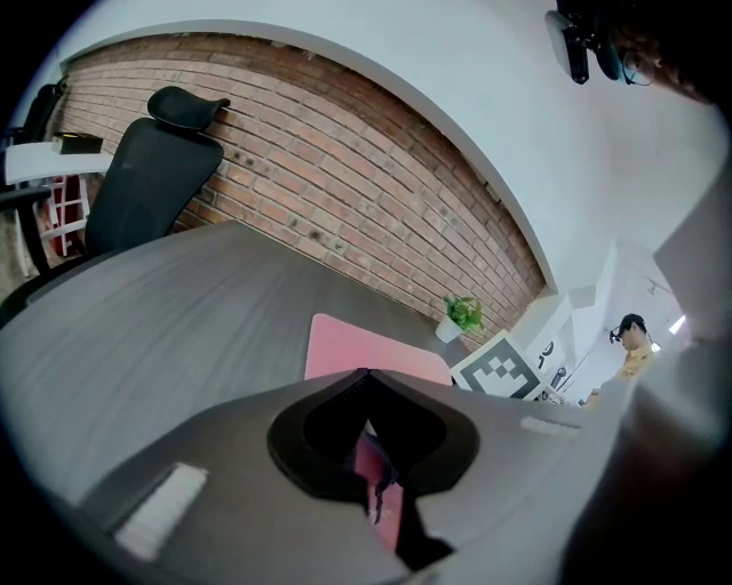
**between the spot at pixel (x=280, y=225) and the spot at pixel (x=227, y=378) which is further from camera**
The spot at pixel (x=280, y=225)

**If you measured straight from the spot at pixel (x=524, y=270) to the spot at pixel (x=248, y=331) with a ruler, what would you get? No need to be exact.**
137 cm

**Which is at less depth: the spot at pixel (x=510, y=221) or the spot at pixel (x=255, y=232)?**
The spot at pixel (x=255, y=232)

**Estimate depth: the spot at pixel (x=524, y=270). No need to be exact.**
88 cm

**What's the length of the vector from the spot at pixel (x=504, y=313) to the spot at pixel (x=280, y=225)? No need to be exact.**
141 cm

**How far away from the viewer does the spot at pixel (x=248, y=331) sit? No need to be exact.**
23 cm

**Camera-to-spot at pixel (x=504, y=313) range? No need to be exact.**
102 cm

